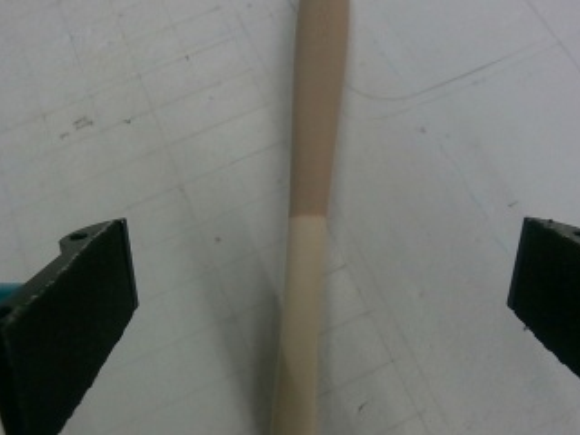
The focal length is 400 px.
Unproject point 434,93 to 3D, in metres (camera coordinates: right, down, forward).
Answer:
(0.063, -0.054, 0.173)

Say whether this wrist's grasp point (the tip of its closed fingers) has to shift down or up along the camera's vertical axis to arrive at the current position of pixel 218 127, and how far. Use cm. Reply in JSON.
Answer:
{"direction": "up", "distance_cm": 4.6}

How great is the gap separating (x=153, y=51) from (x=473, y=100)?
146mm

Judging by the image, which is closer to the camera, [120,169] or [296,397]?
[296,397]

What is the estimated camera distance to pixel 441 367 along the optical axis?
14.5cm

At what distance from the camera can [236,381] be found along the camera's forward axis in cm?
14.5

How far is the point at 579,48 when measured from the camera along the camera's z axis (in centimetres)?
17.8

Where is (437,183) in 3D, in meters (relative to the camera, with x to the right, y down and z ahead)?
(0.060, -0.014, 0.163)

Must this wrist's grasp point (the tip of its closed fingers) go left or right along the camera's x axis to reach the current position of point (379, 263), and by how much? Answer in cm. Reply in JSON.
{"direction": "right", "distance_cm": 2.9}

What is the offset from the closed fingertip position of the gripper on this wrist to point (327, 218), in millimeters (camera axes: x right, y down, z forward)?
(9, -6, 47)

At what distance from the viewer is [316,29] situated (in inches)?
7.18

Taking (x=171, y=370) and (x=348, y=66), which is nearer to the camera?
(x=171, y=370)

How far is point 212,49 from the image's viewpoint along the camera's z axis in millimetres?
181

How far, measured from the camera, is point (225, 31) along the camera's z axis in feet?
0.603

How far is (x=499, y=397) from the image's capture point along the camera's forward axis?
0.142 m

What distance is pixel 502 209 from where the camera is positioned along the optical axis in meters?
0.160

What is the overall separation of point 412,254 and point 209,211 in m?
0.083

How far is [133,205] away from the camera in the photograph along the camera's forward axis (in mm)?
163

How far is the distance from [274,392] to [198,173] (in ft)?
0.301

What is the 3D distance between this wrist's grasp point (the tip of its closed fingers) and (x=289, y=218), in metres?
0.048

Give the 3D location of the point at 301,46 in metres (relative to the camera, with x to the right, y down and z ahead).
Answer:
(0.005, -0.079, 0.181)

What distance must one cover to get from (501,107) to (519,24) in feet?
0.147

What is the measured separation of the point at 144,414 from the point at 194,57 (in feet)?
0.497

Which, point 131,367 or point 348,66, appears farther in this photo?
point 348,66

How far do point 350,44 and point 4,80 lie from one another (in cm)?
16.2
